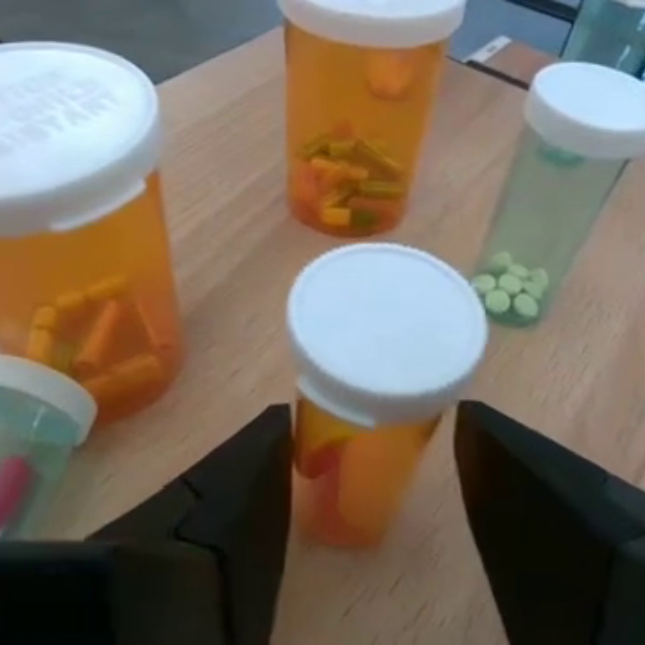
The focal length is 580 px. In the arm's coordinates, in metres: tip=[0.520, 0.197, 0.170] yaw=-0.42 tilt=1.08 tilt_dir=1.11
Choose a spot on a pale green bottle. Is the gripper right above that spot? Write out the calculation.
Pale green bottle: pixel (556, 187)
Spot straight below the gripper: (373, 429)
Gap right in the picture ≈ 0.039 m
Gap up in the picture ≈ 0.046 m
Picture right, in the arm's axes = (cos(yaw), sin(yaw)) = (cos(-0.42), sin(-0.42)) = (0.913, -0.408)
Picture up, in the arm's axes = (-sin(yaw), cos(yaw)) = (0.408, 0.913)
Move = gap right × picture right + gap up × picture up = 0.039 × (0.913, -0.408) + 0.046 × (0.408, 0.913) = (0.054, 0.026) m
Goal = tip + move = (0.520, 0.197) + (0.054, 0.026) = (0.574, 0.223) m
Length of the move = √(0.054² + 0.026²) = 0.060 m
Lined up (within 0.02 m)? 0.060 ≥ 0.02, so no
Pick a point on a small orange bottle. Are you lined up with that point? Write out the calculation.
Small orange bottle: pixel (377, 416)
Spot straight below the gripper: (373, 429)
Gap right in the picture ≈ -0.005 m
Gap up in the picture ≈ -0.020 m, ignoring height (the point only appears above the landing spot because of the viewpoint)
Picture right, in the arm's axes = (cos(yaw), sin(yaw)) = (cos(-0.42), sin(-0.42)) = (0.913, -0.408)
Picture up, in the arm's axes = (-sin(yaw), cos(yaw)) = (0.408, 0.913)
Move = gap right × picture right + gap up × picture up = -0.005 × (0.913, -0.408) + (-0.020) × (0.408, 0.913) = (-0.013, -0.016) m
Goal = tip + move = (0.520, 0.197) + (-0.013, -0.016) = (0.507, 0.181) m
Length of the move = √((-0.013)² + (-0.016)²) = 0.021 m
Lined up (within 0.02 m)? 0.021 ≥ 0.02, so no
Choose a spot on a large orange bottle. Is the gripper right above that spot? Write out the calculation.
Large orange bottle: pixel (29, 215)
Spot straight below the gripper: (373, 429)
Gap right in the picture ≈ -0.055 m
Gap up in the picture ≈ 0.007 m
Picture right, in the arm's axes = (cos(yaw), sin(yaw)) = (cos(-0.42), sin(-0.42)) = (0.913, -0.408)
Picture up, in the arm's axes = (-sin(yaw), cos(yaw)) = (0.408, 0.913)
Move = gap right × picture right + gap up × picture up = -0.055 × (0.913, -0.408) + 0.007 × (0.408, 0.913) = (-0.047, 0.029) m
Goal = tip + move = (0.520, 0.197) + (-0.047, 0.029) = (0.473, 0.226) m
Length of the move = √((-0.047)² + 0.029²) = 0.055 m
Lined up (within 0.02 m)? 0.055 ≥ 0.02, so no
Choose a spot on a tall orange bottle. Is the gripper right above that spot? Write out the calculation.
Tall orange bottle: pixel (368, 108)
Spot straight below the gripper: (373, 429)
Gap right in the picture ≈ -0.001 m
Gap up in the picture ≈ 0.075 m
Picture right, in the arm's axes = (cos(yaw), sin(yaw)) = (cos(-0.42), sin(-0.42)) = (0.913, -0.408)
Picture up, in the arm's axes = (-sin(yaw), cos(yaw)) = (0.408, 0.913)
Move = gap right × picture right + gap up × picture up = -0.001 × (0.913, -0.408) + 0.075 × (0.408, 0.913) = (0.030, 0.069) m
Goal = tip + move = (0.520, 0.197) + (0.030, 0.069) = (0.550, 0.266) m
Length of the move = √(0.030² + 0.069²) = 0.075 m
Lined up (within 0.02 m)? 0.075 ≥ 0.02, so no
